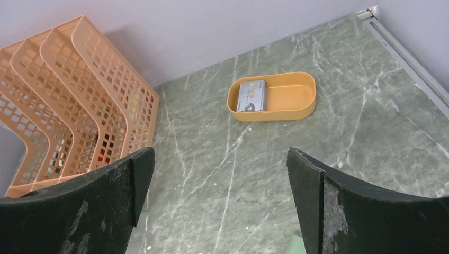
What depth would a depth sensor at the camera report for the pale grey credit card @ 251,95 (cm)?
52.0

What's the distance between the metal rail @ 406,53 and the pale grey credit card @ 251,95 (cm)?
34.8

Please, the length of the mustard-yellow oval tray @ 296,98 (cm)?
19.5

